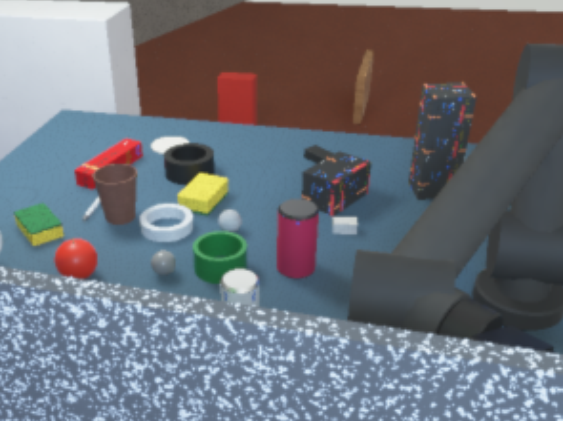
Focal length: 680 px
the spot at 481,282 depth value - 1.10 m
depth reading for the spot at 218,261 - 1.11 m
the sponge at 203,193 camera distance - 1.33 m
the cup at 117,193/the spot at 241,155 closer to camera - The cup at 117,193
